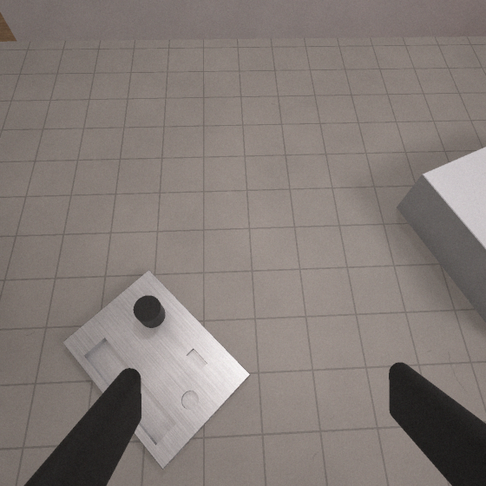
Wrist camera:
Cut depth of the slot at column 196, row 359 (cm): 0.4
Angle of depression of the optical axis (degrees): 64
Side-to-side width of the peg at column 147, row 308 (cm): 1.7
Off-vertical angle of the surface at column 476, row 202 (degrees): 90
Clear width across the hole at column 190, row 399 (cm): 1.1
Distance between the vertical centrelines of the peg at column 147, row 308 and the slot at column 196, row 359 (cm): 4.3
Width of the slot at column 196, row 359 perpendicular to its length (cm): 0.6
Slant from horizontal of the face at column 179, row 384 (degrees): 0
